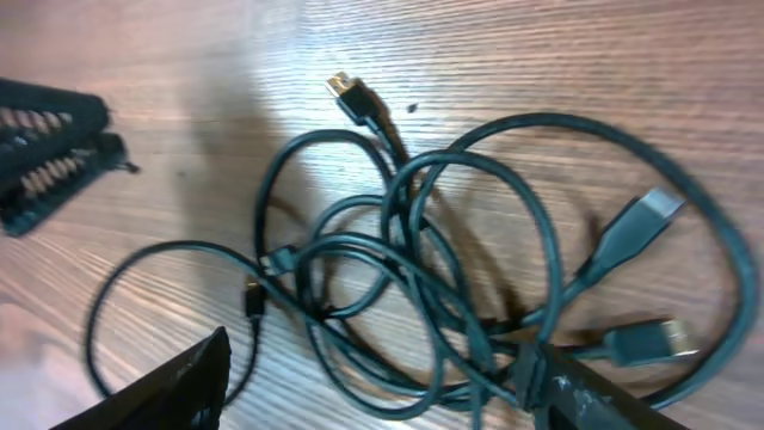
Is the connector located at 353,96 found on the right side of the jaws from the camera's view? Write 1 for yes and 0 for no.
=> 0
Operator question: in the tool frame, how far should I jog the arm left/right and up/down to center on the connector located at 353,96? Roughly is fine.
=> The alignment correction needed for the connector located at 353,96 in the tool frame is 1 cm left and 4 cm up.
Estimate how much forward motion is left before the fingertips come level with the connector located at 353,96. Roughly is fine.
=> Measured along the approach axis, the fingertips are short of the connector located at 353,96 by 14 cm.
